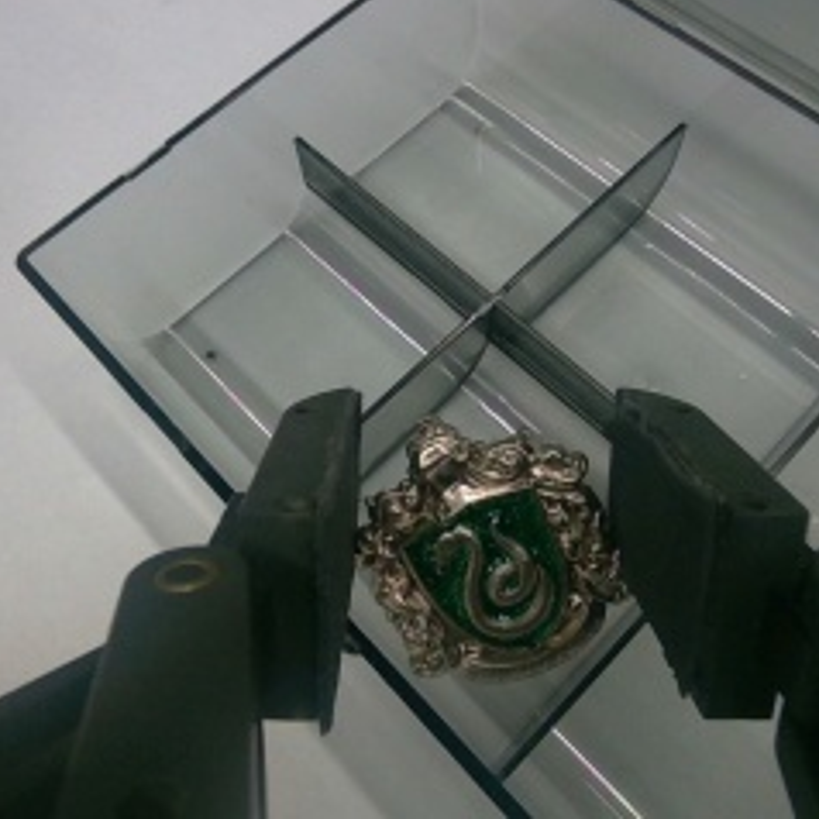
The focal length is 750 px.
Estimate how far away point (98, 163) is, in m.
0.198
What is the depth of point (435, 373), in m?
0.147
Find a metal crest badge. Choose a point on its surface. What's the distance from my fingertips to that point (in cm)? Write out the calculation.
Where the fingertips would meet: at (477, 462), depth ≈ 11.2 cm
Metal crest badge: at (486, 555), depth ≈ 8.9 cm
Forward = object depth − fingertip depth = 8.9 − 11.2 = -2.3 cm
Right of the fingertips ≈ -0.1 cm
Down from the fingertips ≈ 0.9 cm
Straight-line distance = √(forward² + right² + down²) = √((-2.3)² + (-0.1)² + 0.9²) = 2.5 cm
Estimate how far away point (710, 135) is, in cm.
18.3
